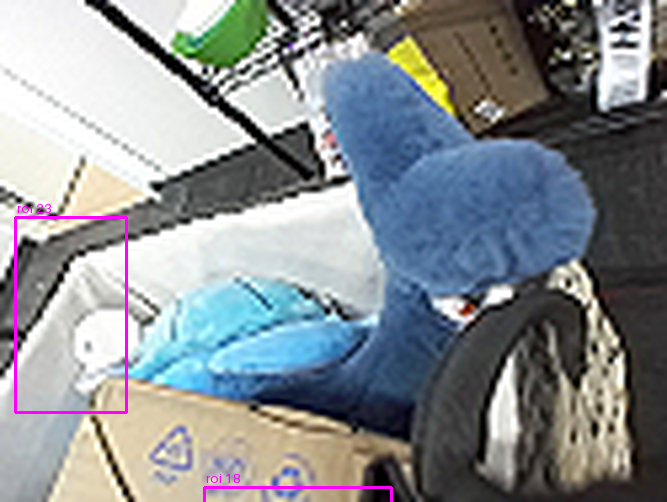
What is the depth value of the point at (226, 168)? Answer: Its depth is about 1.79 metres.
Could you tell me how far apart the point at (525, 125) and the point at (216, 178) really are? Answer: Looks like 1.31 metres.
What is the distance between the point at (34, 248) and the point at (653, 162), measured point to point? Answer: Somewhere around 3.17 metres.
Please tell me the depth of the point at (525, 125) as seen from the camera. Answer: It's 0.86 metres away.
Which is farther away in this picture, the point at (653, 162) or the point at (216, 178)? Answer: The point at (216, 178) is deeper.
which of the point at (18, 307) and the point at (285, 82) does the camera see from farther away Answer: the point at (18, 307)
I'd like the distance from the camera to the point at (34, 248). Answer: 2.88 metres from the camera.
